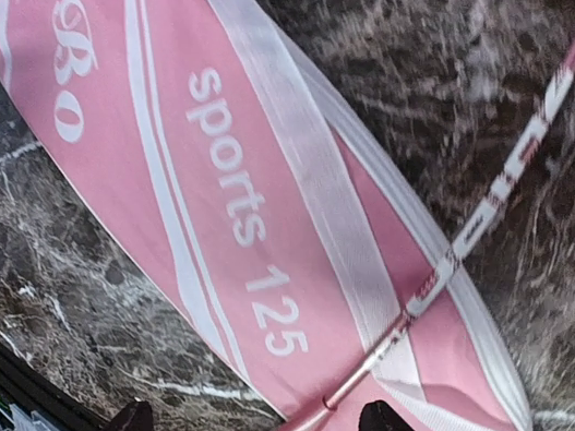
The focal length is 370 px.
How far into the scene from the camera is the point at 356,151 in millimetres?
135

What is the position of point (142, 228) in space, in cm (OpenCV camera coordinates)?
(-7.2, 0.6, 17.7)

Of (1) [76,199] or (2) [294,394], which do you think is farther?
(1) [76,199]

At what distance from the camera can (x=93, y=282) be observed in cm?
21.3

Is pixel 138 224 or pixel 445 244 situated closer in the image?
pixel 445 244

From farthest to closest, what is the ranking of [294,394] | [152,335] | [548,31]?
[152,335] → [294,394] → [548,31]

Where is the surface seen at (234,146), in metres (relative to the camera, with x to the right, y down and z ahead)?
(-0.021, -0.028, 0.147)

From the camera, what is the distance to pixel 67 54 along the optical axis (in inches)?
7.49

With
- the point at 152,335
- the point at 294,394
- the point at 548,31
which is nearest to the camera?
the point at 548,31

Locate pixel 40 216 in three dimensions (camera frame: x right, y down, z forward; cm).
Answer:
(-17.6, -0.1, 22.8)

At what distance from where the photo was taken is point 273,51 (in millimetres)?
137

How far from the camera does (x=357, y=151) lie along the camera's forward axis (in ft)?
0.44

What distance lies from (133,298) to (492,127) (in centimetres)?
20.1

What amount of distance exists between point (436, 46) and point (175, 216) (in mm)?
134

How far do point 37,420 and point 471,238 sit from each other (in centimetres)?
39.9

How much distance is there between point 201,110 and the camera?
0.15 meters

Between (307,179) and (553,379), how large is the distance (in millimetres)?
138

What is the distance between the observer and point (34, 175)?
8.93 inches

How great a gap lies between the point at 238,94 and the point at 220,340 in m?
0.11

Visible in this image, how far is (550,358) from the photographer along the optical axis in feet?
0.41

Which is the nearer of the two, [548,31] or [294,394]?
[548,31]

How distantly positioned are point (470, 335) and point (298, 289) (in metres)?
0.07

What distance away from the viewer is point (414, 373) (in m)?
0.13
